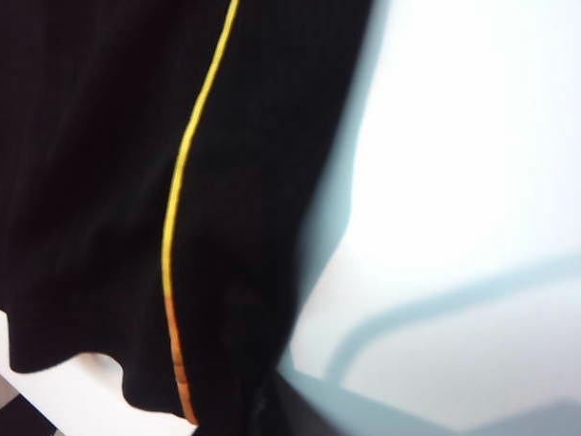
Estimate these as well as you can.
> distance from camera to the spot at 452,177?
Estimated at 8.1 cm.
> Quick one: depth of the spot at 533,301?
It's about 7.7 cm away.
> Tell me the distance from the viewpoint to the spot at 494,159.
7.7 cm or so.
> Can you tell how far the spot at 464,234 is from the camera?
Roughly 8.2 cm.
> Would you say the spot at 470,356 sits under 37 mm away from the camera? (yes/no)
No.
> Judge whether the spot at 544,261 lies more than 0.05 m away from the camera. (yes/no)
Yes.
